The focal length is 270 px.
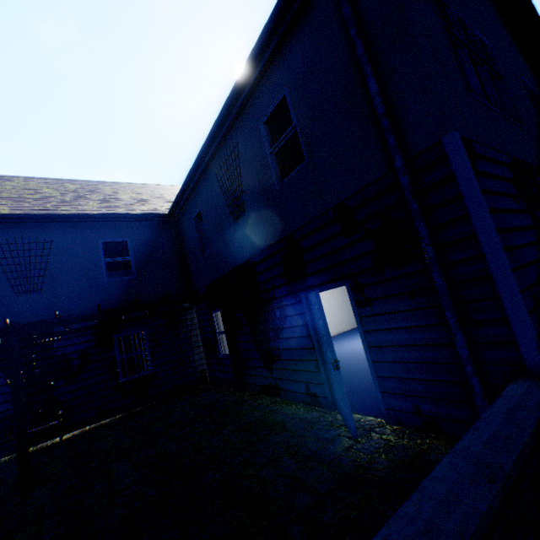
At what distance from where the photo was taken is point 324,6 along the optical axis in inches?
165

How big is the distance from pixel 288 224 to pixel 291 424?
12.4 feet

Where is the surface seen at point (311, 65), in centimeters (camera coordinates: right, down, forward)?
(70, -343, 452)

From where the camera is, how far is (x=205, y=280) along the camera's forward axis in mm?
9602

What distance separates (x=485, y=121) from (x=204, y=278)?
8271mm

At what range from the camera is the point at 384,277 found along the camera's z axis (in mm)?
3887

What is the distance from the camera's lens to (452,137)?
9.82 ft

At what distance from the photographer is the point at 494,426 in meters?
2.02

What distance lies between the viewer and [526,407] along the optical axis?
2223mm

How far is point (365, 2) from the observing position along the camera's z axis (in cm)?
364

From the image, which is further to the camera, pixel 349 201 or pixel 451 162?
pixel 349 201

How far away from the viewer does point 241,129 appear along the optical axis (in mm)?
6512

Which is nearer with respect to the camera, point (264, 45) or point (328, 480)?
point (328, 480)

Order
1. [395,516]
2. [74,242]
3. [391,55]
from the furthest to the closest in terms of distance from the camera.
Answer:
[74,242]
[391,55]
[395,516]

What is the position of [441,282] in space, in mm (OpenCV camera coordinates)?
(2008, 143, 3158)

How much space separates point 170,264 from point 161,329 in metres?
2.59

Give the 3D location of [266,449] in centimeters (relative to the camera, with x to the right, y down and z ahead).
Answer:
(-6, 283, 426)

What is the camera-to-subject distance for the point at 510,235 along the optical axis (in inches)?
124

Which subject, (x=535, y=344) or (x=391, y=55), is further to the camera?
(x=391, y=55)

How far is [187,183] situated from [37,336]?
21.6 ft

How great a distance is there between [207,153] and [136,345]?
23.6 feet

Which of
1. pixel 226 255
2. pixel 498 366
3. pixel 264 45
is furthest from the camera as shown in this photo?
pixel 226 255

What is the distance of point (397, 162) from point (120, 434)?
837 cm
